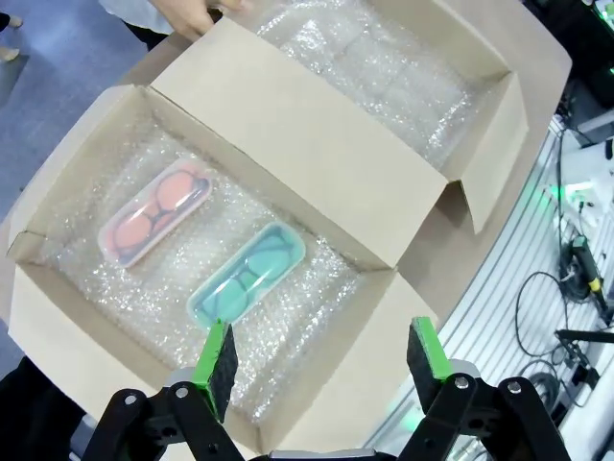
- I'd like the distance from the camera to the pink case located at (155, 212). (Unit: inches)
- Roughly 16.6 inches from the viewpoint.
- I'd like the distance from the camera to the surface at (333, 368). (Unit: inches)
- Roughly 13.1 inches from the viewpoint.
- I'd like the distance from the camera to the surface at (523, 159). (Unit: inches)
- Roughly 21.0 inches from the viewpoint.
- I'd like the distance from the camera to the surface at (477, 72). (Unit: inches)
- Roughly 18.3 inches from the viewpoint.
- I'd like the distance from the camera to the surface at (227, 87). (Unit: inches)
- Roughly 14.6 inches from the viewpoint.
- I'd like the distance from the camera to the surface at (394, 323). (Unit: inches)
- Roughly 13.8 inches from the viewpoint.
